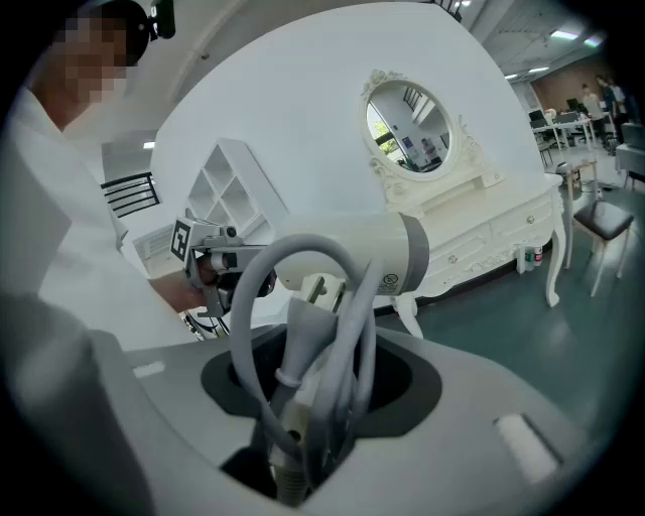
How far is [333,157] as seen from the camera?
91.8 cm

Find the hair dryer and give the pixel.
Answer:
(343, 252)

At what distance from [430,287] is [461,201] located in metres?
0.53

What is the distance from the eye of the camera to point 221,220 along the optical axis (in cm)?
125.1

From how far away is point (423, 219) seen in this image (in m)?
0.76

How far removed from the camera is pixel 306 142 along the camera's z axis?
921 millimetres

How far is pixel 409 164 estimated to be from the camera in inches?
30.87

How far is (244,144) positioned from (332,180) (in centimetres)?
82.6

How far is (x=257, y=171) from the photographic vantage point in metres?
1.04

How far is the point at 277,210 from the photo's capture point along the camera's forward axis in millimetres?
1078

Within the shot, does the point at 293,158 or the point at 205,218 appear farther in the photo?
the point at 205,218

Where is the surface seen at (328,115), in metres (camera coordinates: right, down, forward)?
(0.035, -0.910, 0.785)

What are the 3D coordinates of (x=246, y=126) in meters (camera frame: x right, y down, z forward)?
(-0.632, -1.067, 0.958)

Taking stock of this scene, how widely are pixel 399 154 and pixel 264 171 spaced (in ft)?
3.34

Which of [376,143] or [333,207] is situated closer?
[376,143]

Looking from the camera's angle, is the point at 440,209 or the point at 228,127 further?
the point at 228,127

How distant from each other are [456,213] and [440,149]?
446 millimetres

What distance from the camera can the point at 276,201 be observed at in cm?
110.0
